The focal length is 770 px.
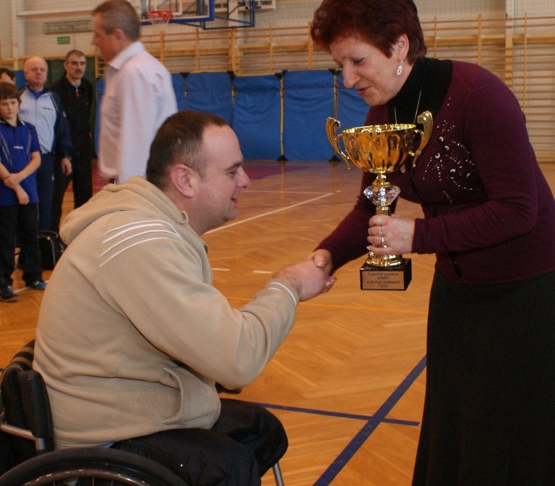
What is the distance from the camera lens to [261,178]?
12.7 meters

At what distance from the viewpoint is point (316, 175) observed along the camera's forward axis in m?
12.9

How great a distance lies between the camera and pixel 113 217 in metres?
1.54

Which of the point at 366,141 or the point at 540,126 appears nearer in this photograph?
the point at 366,141

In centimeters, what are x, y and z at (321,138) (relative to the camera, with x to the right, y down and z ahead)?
(89, -209, 1533)

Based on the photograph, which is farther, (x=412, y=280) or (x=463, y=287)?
(x=412, y=280)

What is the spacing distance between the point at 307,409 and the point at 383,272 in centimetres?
146

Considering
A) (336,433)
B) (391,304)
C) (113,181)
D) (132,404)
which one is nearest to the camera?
(132,404)

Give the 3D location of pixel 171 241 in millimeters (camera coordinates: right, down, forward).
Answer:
(-206, -2, 1496)

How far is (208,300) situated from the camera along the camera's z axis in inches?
58.0

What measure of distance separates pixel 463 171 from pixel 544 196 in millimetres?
205

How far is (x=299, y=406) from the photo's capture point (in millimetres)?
3187

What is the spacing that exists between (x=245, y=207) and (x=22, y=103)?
367 cm

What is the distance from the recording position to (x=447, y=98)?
67.3 inches

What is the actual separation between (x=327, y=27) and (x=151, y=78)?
6.09 feet

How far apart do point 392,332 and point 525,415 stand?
2393mm

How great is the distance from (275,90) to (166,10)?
2.62 meters

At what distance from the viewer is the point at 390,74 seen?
173cm

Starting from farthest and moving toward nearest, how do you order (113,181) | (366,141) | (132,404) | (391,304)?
(391,304) > (113,181) > (366,141) > (132,404)

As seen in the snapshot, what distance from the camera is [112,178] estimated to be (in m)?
3.56

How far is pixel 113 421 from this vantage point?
1.54m

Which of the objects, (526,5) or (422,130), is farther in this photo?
(526,5)

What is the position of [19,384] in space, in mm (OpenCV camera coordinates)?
(-506, 277, 1506)
